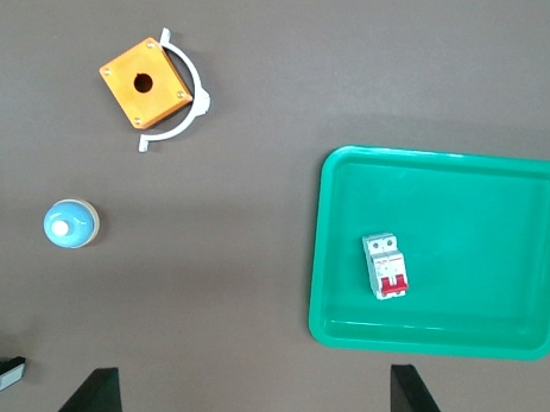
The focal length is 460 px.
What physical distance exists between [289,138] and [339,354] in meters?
0.300

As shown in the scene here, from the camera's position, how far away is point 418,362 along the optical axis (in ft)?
2.055

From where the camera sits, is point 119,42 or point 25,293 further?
point 25,293

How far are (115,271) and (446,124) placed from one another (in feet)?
1.547

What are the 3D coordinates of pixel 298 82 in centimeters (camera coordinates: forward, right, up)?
(57.6, 3.0, 15.5)

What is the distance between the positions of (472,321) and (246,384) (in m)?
0.321

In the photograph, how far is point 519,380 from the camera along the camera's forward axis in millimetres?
627

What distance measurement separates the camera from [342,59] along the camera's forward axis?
571mm

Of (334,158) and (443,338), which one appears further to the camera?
(443,338)

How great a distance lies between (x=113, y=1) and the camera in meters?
0.566

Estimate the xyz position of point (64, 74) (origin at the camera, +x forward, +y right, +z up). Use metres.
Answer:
(0.579, -0.263, 0.165)

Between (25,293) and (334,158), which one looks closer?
(334,158)

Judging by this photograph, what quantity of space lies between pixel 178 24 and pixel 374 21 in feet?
0.793

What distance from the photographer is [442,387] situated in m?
0.631

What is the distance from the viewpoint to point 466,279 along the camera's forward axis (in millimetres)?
608

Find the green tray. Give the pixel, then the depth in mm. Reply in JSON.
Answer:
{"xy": [437, 336], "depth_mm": 605}

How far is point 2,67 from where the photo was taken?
1.902 ft

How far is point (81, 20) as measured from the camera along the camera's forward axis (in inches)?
22.43
